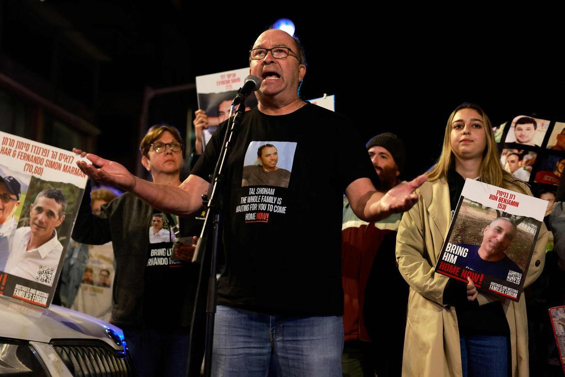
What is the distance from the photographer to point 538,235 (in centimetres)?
286

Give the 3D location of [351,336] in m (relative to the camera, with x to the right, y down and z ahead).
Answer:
(0.45, 0.98, 3.50)

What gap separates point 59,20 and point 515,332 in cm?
857

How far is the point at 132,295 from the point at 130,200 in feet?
2.32

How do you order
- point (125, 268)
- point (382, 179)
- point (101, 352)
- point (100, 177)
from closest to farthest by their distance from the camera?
point (100, 177), point (101, 352), point (125, 268), point (382, 179)

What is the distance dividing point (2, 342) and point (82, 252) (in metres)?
3.51

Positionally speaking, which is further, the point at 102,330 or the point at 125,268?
the point at 125,268

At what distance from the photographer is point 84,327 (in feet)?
9.23

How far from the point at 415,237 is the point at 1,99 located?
6.58 metres

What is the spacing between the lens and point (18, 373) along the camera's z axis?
215cm

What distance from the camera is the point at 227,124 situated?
2363 millimetres

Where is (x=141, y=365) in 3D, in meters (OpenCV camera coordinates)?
(-0.87, 1.09, 3.26)

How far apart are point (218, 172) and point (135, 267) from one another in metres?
1.72

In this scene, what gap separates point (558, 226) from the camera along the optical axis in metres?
3.12

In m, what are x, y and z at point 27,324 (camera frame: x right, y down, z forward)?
(-1.16, 0.62, 2.42)

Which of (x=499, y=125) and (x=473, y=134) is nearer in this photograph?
(x=473, y=134)

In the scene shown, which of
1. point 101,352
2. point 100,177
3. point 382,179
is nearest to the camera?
point 100,177

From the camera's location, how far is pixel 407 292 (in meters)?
3.74

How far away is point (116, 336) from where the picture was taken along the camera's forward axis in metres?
2.94

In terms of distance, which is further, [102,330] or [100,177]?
[102,330]

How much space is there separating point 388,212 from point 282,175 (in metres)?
0.50

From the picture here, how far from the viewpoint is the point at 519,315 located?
281 centimetres

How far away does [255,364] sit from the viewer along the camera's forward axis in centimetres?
202
